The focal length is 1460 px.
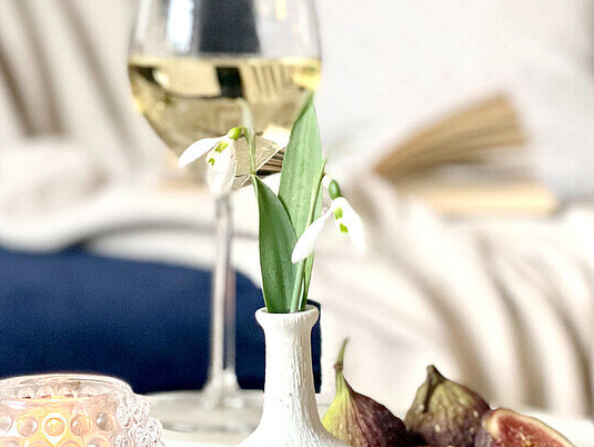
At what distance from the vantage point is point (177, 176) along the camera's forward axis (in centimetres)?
186

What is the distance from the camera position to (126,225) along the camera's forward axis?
1.64m

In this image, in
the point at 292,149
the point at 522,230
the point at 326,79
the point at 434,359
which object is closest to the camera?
the point at 292,149

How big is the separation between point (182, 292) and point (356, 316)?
0.64 feet

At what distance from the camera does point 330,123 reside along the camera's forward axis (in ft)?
6.59

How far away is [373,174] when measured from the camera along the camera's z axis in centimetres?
182

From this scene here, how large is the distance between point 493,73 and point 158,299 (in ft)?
2.61

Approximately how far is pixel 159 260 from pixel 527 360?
417 mm

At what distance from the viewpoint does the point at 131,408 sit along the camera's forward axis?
0.59m

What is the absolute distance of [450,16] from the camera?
6.86ft

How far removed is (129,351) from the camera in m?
1.42

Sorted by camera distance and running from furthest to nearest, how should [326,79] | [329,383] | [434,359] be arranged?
[326,79] > [434,359] > [329,383]

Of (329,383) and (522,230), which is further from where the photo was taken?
(522,230)

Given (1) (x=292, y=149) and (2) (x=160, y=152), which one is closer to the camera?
(1) (x=292, y=149)

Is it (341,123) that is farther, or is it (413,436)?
(341,123)

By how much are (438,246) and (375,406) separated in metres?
0.89

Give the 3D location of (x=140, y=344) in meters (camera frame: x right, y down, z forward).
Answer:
(-0.15, 0.12, 1.42)

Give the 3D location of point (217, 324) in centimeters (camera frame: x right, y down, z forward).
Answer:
(-4, 5, 77)

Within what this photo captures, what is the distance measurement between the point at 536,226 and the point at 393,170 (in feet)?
0.68

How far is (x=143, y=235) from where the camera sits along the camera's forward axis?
1.65m

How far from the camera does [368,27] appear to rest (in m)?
2.07

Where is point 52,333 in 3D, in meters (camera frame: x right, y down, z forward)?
(-0.24, 0.11, 1.42)

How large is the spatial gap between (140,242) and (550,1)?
32.2 inches
